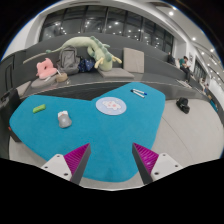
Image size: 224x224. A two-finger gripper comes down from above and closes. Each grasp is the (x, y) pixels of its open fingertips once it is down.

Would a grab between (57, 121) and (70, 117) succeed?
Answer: Yes

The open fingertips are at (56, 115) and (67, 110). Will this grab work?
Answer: No

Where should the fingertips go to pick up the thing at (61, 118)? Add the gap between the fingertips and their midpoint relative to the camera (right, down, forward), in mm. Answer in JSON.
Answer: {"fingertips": [[57, 121], [72, 118]], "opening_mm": 89, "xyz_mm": [-254, 44, 420]}

